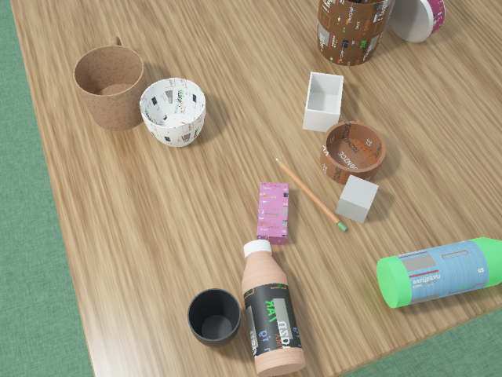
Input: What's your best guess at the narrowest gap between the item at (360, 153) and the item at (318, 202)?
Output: 33mm
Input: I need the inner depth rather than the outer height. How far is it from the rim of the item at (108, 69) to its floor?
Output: 67mm
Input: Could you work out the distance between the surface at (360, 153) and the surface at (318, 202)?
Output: 97mm
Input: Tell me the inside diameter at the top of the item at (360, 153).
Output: 70mm
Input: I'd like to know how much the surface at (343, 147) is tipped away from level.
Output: 0°
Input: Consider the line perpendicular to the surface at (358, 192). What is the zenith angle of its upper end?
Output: 0°
